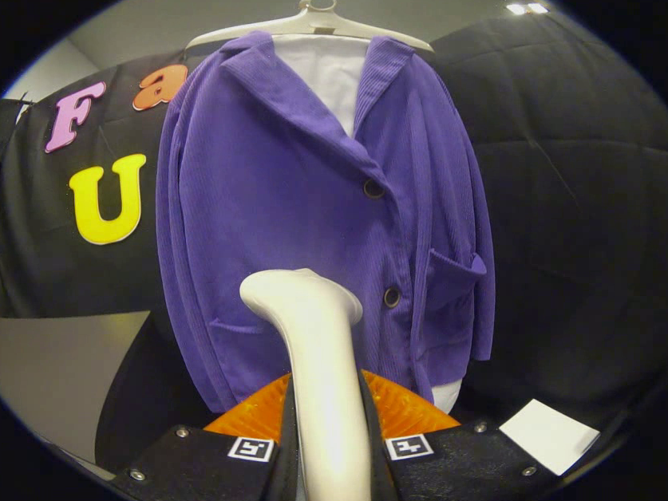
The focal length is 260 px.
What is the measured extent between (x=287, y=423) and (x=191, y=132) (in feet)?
0.937

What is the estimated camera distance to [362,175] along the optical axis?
251mm

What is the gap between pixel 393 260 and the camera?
266 millimetres

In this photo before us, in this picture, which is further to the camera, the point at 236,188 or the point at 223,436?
the point at 236,188

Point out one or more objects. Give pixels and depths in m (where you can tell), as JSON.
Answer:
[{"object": "pale hanger", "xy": [309, 24]}, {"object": "grey panel", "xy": [57, 363]}, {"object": "purple corduroy jacket", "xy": [297, 204], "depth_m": 0.250}, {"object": "garment steamer", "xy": [321, 378], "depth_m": 0.108}, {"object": "white sheet", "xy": [548, 434]}, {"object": "white inner garment", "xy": [327, 76], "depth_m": 0.249}]

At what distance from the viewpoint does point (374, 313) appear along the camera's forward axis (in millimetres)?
261

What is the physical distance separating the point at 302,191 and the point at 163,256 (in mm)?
174

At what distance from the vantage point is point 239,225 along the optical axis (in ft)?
0.780

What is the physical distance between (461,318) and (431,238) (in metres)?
0.138

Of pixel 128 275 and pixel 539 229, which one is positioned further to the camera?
pixel 128 275

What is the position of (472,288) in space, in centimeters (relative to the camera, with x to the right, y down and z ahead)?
(18.5, 5.6, 31.2)

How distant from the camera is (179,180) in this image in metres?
0.224

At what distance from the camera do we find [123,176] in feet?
2.138

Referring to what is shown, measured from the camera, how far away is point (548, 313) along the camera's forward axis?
50.0 centimetres

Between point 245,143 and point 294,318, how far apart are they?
199 millimetres

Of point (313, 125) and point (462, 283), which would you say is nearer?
point (313, 125)

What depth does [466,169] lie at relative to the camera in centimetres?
29.9

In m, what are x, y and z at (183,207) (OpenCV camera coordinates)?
(-0.144, -0.049, 0.221)
